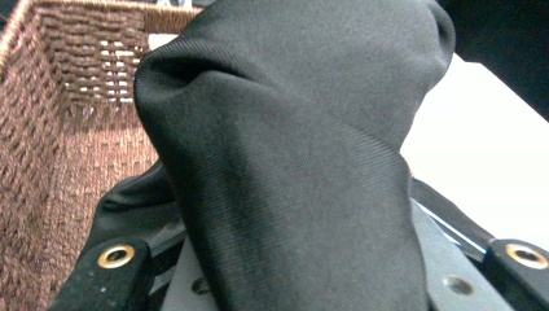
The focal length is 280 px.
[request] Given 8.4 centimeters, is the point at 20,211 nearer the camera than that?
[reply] No
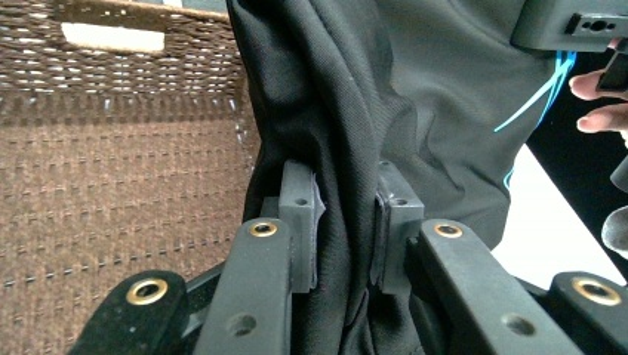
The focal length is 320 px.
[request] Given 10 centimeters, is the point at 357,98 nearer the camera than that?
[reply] Yes
